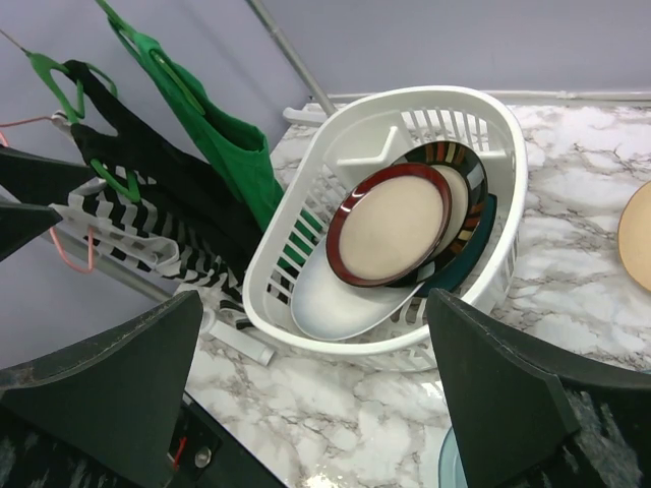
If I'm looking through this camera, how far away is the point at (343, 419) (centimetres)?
54.7 centimetres.
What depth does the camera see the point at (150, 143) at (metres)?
0.560 metres.
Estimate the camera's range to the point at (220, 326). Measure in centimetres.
72.6 centimetres.
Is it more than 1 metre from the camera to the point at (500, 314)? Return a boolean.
False
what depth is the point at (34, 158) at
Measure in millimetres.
367 millimetres.
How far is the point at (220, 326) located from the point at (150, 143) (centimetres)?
34.0 centimetres.
